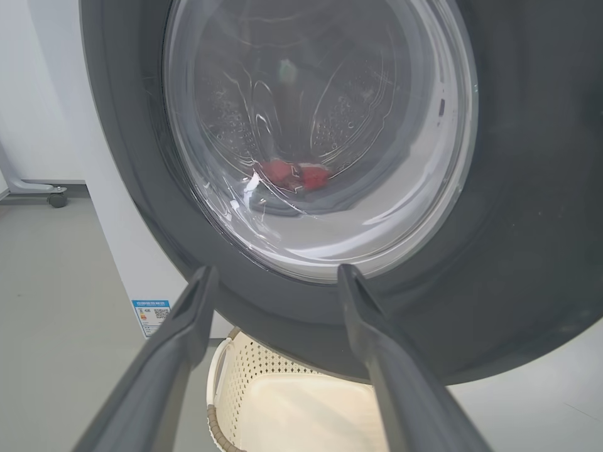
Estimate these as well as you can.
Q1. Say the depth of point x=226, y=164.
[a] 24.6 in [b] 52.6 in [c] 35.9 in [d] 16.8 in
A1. d

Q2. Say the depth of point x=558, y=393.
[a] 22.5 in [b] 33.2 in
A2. a

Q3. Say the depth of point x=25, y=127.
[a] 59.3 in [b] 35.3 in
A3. b

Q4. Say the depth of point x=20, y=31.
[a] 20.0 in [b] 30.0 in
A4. b

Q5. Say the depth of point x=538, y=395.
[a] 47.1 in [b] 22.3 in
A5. b

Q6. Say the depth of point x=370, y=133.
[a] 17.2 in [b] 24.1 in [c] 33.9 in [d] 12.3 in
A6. a

